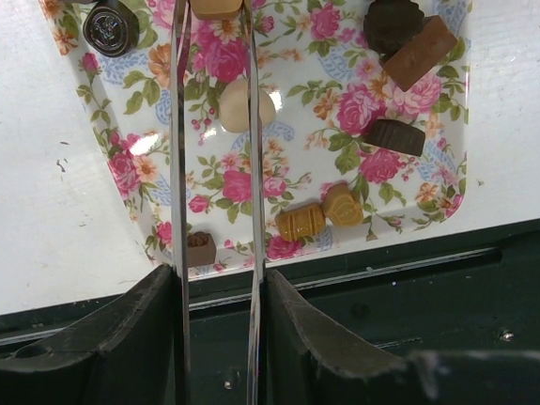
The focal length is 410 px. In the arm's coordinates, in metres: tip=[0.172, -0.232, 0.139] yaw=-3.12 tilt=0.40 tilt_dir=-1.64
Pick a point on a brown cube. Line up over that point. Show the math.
Brown cube: at (433, 42)
Going straight down, the gripper lands at: (219, 164)
Error right in the image ~ 0.114 m
Error up in the image ~ 0.074 m
Image right, in the arm's axes = (cos(yaw), sin(yaw)) = (cos(-3.12), sin(-3.12)) = (-1.000, -0.022)
Image up, in the arm's axes = (-sin(yaw), cos(yaw)) = (0.022, -1.000)
Move = error right * image right + error up * image up = 0.114 * (-1.000, -0.022) + 0.074 * (0.022, -1.000) = (-0.112, -0.077) m
Goal = tip + move = (0.172, -0.232) + (-0.112, -0.077) = (0.060, -0.309) m
Distance to move = sqrt((-0.112)**2 + (-0.077)**2) = 0.136 m
Lined up already (within 0.02 m)? 0.136 >= 0.02, so no
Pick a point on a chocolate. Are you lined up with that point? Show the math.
Chocolate: at (394, 135)
Going straight down, the gripper lands at: (219, 164)
Error right in the image ~ 0.101 m
Error up in the image ~ 0.025 m
Image right, in the arm's axes = (cos(yaw), sin(yaw)) = (cos(-3.12), sin(-3.12)) = (-1.000, -0.022)
Image up, in the arm's axes = (-sin(yaw), cos(yaw)) = (0.022, -1.000)
Move = error right * image right + error up * image up = 0.101 * (-1.000, -0.022) + 0.025 * (0.022, -1.000) = (-0.100, -0.027) m
Goal = tip + move = (0.172, -0.232) + (-0.100, -0.027) = (0.072, -0.259) m
Distance to move = sqrt((-0.100)**2 + (-0.027)**2) = 0.104 m
Lined up (within 0.02 m)? 0.104 >= 0.02, so no
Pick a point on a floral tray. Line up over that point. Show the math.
Floral tray: at (333, 93)
Going straight down, the gripper lands at: (219, 164)
Error right in the image ~ 0.068 m
Error up in the image ~ 0.045 m
Image right, in the arm's axes = (cos(yaw), sin(yaw)) = (cos(-3.12), sin(-3.12)) = (-1.000, -0.022)
Image up, in the arm's axes = (-sin(yaw), cos(yaw)) = (0.022, -1.000)
Move = error right * image right + error up * image up = 0.068 * (-1.000, -0.022) + 0.045 * (0.022, -1.000) = (-0.067, -0.046) m
Goal = tip + move = (0.172, -0.232) + (-0.067, -0.046) = (0.105, -0.278) m
Distance to move = sqrt((-0.067)**2 + (-0.046)**2) = 0.081 m
Lined up already (within 0.02 m)? 0.081 >= 0.02, so no
